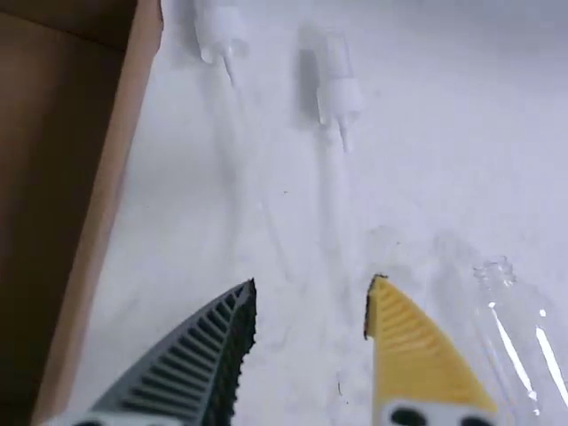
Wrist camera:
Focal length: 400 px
point (305,358)/point (510,351) farther from lens:
point (510,351)
point (274,74)-point (11,201) closer to camera:
point (11,201)
depth reading for point (474,72):
26.2 cm
point (372,72) range from camera:
23.5 cm
